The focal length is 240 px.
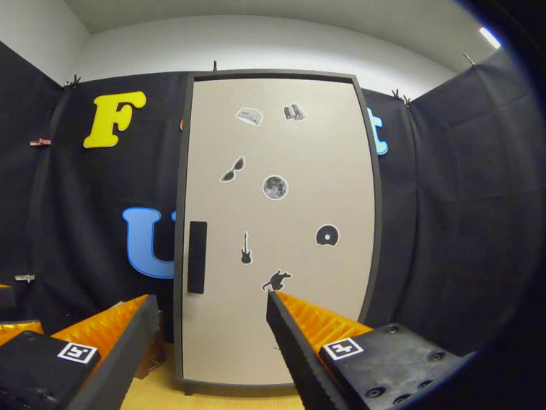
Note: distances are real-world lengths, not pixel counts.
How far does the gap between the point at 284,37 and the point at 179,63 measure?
674mm

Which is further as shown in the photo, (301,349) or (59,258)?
(59,258)

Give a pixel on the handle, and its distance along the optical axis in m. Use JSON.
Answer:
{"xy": [197, 257], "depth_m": 0.368}

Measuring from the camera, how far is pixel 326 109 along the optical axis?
0.422 metres

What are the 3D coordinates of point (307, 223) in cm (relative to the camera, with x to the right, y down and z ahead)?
(6.1, 3.6, 39.9)

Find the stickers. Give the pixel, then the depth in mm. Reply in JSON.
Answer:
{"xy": [275, 187], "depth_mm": 402}

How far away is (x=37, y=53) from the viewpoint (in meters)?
0.473

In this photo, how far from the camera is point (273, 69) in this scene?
1.417ft

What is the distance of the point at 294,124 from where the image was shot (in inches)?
16.36

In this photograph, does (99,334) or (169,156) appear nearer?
(99,334)

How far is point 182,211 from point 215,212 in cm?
6.0

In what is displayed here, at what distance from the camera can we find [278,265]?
39.3 cm

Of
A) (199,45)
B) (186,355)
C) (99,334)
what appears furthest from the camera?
(199,45)

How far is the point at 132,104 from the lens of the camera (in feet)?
2.576

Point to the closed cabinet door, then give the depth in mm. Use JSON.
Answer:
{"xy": [277, 228], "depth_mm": 397}

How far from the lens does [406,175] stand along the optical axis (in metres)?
0.990

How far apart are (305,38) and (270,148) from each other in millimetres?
1269

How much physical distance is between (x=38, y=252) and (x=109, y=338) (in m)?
1.080

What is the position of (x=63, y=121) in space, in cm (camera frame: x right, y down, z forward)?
(-97.0, -45.5, 69.3)

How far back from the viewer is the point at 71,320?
667 millimetres
